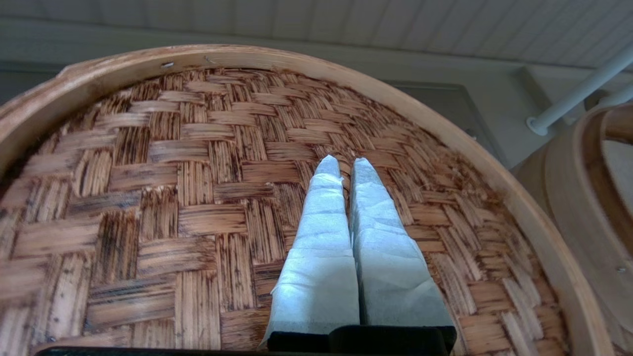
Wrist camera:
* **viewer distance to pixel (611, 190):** 0.214 m
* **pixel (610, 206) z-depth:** 0.211 m
